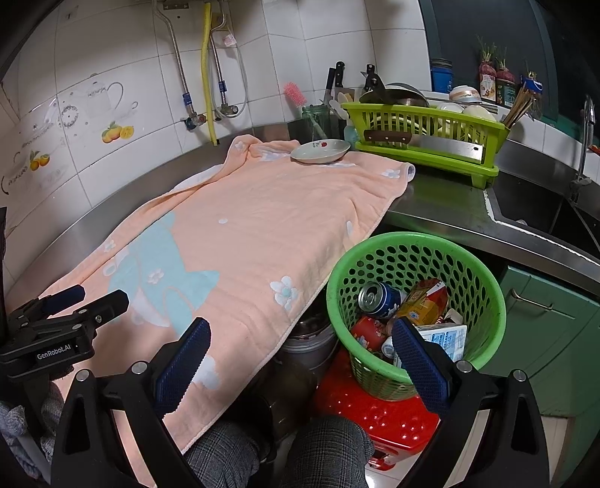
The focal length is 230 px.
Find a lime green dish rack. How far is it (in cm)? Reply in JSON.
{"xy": [419, 121], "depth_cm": 41.6}
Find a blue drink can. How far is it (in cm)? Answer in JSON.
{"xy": [380, 300], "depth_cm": 35.7}
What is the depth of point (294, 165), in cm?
62.5
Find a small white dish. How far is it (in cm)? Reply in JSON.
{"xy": [319, 156], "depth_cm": 63.1}
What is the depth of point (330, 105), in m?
0.672
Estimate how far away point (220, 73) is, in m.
0.550
